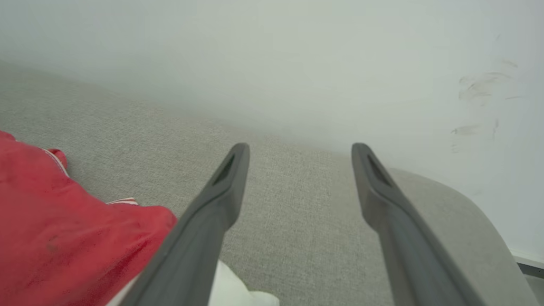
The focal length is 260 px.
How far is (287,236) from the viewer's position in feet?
0.799

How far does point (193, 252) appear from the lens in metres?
0.069

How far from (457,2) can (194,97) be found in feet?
1.752

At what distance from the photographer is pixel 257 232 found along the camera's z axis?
0.241m

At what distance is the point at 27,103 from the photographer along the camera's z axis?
1.108ft

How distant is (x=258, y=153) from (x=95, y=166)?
0.568ft

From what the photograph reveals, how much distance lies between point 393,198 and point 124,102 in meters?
0.411

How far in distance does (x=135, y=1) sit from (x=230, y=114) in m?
0.283

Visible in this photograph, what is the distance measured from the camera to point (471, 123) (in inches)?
18.25

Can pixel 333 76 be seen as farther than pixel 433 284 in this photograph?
Yes

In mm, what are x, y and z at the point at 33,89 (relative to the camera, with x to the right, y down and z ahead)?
(-332, -88, 369)

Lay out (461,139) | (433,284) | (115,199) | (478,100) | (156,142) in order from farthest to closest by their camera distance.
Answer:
(461,139) → (478,100) → (156,142) → (115,199) → (433,284)

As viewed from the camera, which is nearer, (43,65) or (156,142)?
(156,142)

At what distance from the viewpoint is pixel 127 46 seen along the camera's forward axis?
0.553 m

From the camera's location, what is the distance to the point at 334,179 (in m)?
0.324

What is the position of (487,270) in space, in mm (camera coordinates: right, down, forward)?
(232, 129, 257)

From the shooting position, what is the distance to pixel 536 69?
383mm
